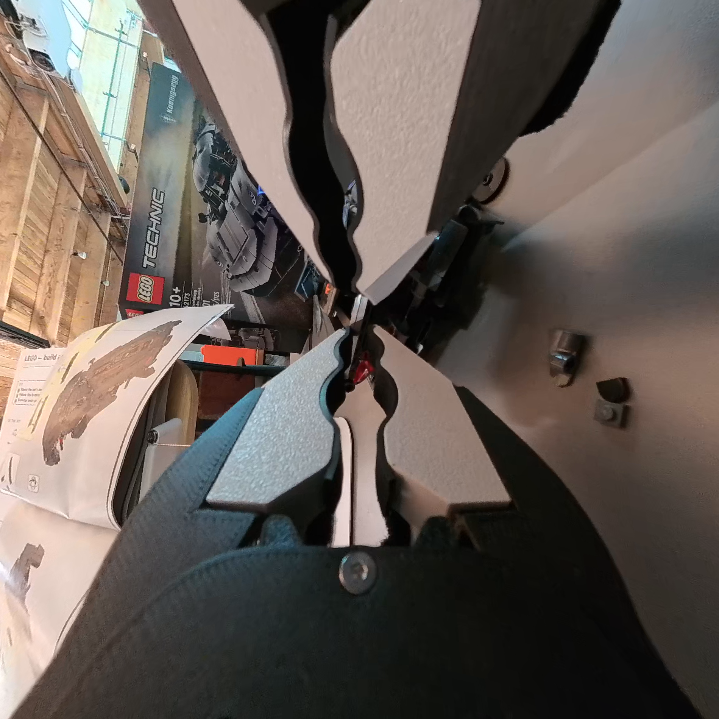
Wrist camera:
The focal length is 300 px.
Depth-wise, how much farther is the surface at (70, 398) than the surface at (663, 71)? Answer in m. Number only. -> 0.20
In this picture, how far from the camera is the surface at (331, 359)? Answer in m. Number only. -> 0.11
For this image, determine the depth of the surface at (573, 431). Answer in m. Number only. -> 0.12
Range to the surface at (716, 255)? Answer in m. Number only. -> 0.09
